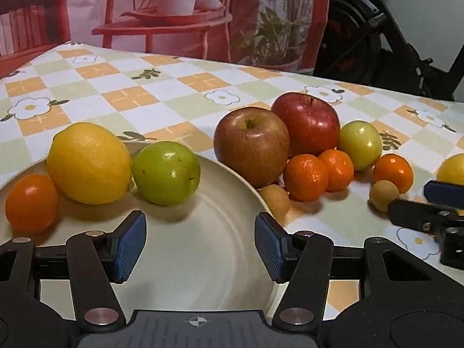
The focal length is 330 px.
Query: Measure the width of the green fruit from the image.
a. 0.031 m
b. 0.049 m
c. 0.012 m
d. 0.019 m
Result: b. 0.049 m
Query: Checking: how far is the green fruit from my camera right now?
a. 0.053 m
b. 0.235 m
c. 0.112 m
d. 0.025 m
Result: b. 0.235 m
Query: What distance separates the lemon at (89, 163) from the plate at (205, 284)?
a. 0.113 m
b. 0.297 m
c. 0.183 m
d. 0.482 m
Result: a. 0.113 m
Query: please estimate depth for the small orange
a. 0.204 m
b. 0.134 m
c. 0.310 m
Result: a. 0.204 m
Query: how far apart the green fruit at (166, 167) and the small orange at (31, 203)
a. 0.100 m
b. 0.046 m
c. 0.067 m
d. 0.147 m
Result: a. 0.100 m
